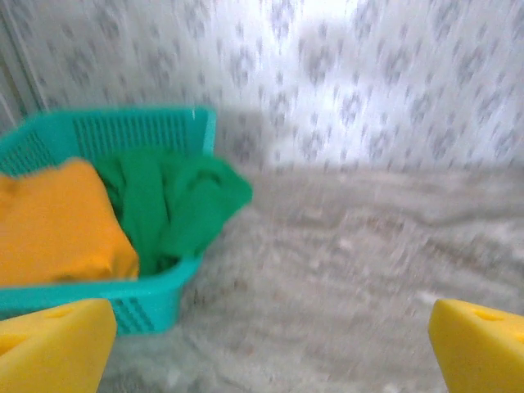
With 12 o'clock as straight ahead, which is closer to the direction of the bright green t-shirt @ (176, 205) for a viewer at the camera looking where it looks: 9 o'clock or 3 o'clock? 9 o'clock
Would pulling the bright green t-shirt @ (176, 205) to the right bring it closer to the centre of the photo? yes
